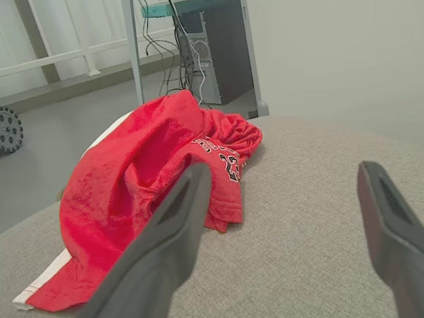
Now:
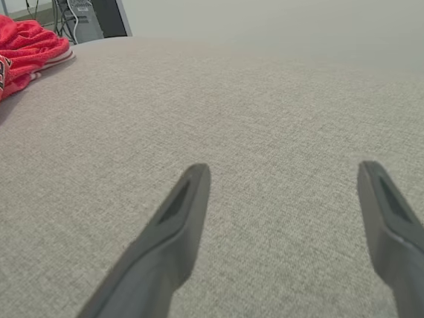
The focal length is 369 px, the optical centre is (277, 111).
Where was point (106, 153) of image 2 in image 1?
[368, 272]
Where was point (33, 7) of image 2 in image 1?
[152, 56]
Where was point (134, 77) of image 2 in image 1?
[334, 176]
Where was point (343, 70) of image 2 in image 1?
out of view
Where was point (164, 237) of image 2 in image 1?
on the gripper
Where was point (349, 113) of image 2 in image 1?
out of view
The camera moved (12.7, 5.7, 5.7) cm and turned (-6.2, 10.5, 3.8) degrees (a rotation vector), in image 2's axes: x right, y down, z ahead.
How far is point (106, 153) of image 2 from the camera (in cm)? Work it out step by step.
In image 1: (368, 272)
Lens distortion: small
Without the rotation = (368, 272) rotated by (6.2, -10.5, -3.8) degrees = (305, 219)
Shift in x = 305 - 106 = 199 px
Pixels from centre = 305 - 277 = 28 px
Depth = (focal length * move right - pixels from centre * move ahead) / shift = (369 * 12.7 - 28 * 5.7) / 199 = (4686.3 - 159.6) / 199 = 4526.7 / 199 = 22.7 cm
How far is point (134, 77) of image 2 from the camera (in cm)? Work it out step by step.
In image 1: (334, 176)
Lens distortion: small
Without the rotation = (334, 176) rotated by (6.2, -10.5, -3.8) degrees = (268, 133)
Shift in x = 268 - 134 = 134 px
Pixels from centre = 268 - 277 = -9 px
Depth = (focal length * move right - pixels from centre * move ahead) / shift = (369 * 12.7 - (-9) * 5.7) / 134 = (4686.3 - (-51.3)) / 134 = 4737.6 / 134 = 35.4 cm
